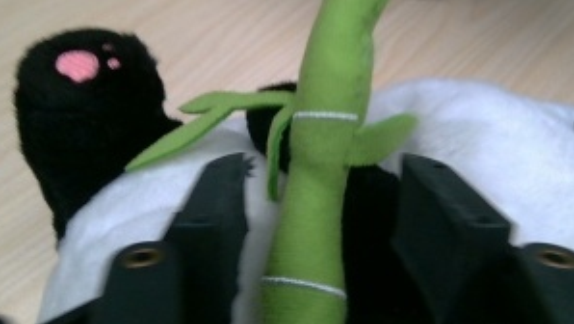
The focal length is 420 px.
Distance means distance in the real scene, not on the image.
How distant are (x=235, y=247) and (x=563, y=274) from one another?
5.7cm

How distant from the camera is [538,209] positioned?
94mm

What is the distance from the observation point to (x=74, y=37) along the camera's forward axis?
12.7cm

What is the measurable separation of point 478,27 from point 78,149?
0.290 meters

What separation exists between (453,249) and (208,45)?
257mm

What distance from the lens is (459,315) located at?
2.94 inches

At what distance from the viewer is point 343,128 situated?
0.099 metres

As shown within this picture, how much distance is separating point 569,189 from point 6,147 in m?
0.280

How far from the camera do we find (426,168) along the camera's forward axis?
0.091 metres

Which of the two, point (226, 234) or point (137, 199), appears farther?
point (137, 199)

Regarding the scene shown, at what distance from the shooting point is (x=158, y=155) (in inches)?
4.66

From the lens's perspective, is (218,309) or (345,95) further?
(345,95)

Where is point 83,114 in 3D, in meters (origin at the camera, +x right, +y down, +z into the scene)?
(-0.060, -0.014, 0.124)

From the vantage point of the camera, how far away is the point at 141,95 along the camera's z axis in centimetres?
13.0

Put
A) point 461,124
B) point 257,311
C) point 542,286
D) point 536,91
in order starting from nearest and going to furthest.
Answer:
point 542,286 → point 257,311 → point 461,124 → point 536,91

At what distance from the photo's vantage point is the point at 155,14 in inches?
12.41

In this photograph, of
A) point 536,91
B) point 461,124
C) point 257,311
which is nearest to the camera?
point 257,311

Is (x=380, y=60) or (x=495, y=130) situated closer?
(x=495, y=130)

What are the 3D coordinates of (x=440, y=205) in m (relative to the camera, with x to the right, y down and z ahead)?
(0.029, 0.008, 0.078)

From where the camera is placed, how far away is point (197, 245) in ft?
0.240

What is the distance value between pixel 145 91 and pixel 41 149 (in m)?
0.036

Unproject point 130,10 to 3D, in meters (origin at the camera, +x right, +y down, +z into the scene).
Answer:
(-0.119, -0.114, 0.317)

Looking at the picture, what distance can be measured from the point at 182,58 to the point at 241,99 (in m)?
0.180
